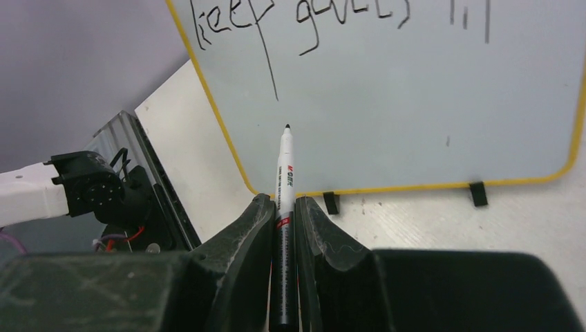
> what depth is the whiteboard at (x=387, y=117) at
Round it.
Roughly 30 centimeters.
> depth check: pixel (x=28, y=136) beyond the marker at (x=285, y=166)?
Yes
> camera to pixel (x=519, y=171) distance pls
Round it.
Maybe 29 centimeters.
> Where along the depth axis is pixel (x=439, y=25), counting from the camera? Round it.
The depth is 24 centimeters.
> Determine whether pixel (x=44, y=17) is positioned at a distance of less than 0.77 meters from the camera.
Yes
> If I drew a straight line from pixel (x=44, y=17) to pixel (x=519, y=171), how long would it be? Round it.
My estimate is 73 centimeters.
